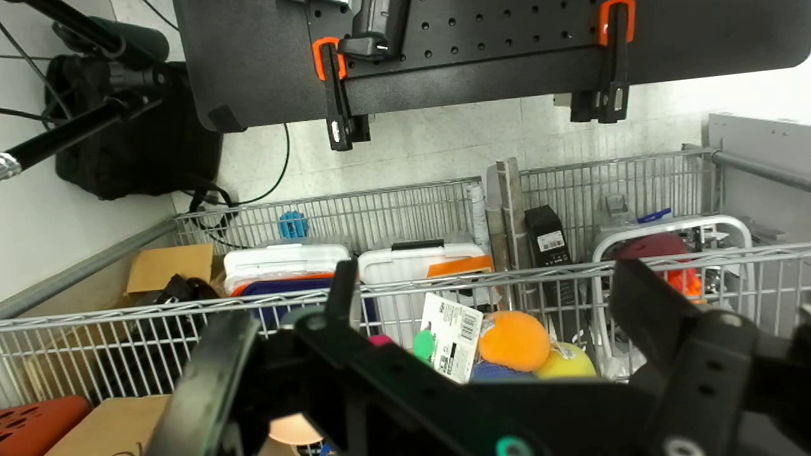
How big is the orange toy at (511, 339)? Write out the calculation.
Physical size: about 8.0 cm
Edge pixels: (481, 332), (550, 349)
Size in the image = sqrt((550 - 481)^2 + (349 - 332)^2) = 71 px
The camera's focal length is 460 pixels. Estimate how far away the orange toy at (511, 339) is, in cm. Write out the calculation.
Distance = focal length * physical size / size in the image = 460 * 8.0 / 71 = 51.8 cm
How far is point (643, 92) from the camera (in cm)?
116.0
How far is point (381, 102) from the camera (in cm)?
47.3
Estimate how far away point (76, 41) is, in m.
0.951
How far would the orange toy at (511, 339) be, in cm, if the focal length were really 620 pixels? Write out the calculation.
Distance = focal length * physical size / size in the image = 620 * 8.0 / 71 = 69.9 cm
